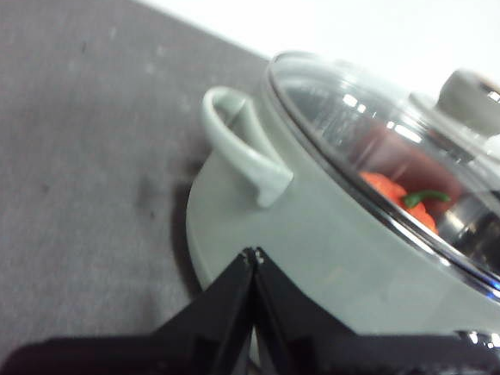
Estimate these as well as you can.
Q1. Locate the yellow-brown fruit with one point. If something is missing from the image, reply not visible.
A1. not visible

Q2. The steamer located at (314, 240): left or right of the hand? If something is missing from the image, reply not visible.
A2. right

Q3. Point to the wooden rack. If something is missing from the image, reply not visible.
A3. not visible

